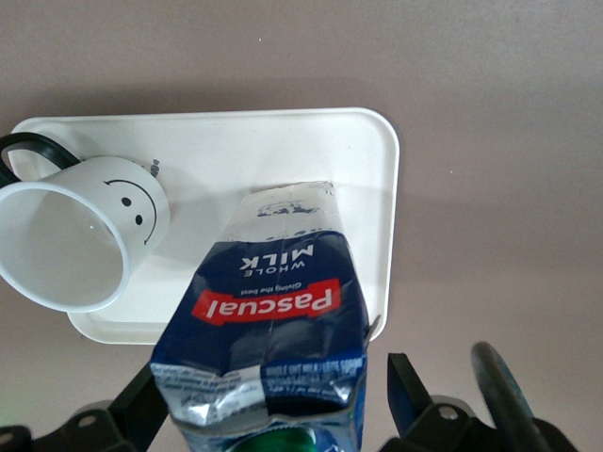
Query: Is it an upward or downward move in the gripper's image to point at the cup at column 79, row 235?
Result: Up.
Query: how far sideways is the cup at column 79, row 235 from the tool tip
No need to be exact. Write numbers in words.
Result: Seventeen centimetres to the left.
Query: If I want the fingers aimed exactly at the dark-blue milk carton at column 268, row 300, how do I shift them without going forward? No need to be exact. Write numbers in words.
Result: Zero centimetres to the left, four centimetres up.
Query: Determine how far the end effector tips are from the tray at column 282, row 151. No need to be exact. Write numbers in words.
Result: Seventeen centimetres.
